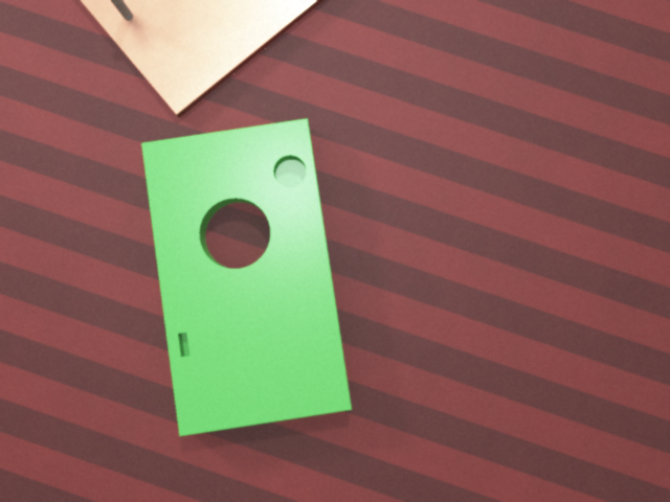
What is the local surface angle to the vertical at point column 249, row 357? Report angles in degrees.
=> 90
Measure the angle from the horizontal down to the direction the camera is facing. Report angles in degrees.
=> 86
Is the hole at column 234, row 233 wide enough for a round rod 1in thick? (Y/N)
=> Y.
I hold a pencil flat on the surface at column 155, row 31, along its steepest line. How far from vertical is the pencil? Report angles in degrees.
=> 90
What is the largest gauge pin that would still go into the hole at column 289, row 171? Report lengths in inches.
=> 1
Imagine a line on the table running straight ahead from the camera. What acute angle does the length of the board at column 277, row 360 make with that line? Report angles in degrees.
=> 9
